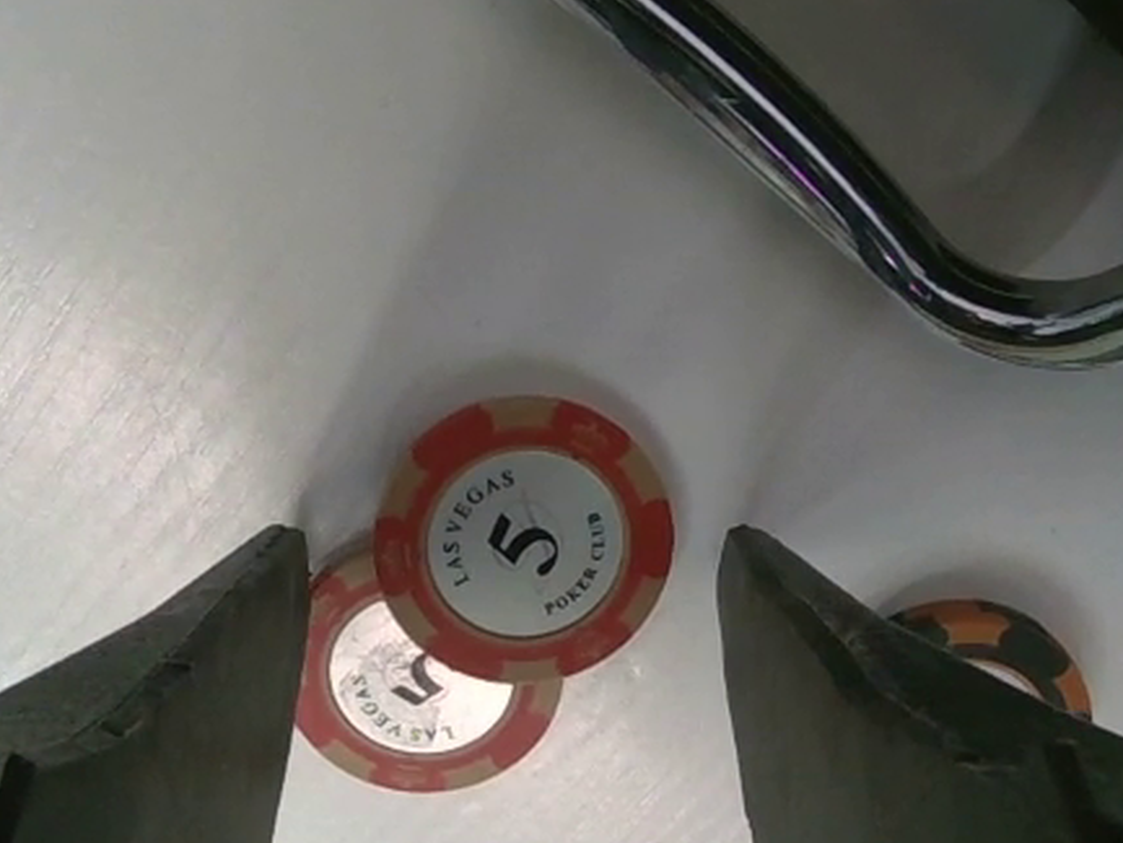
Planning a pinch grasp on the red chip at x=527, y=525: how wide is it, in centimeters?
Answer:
4.1 cm
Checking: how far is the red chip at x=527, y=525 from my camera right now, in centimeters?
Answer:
15.3 cm
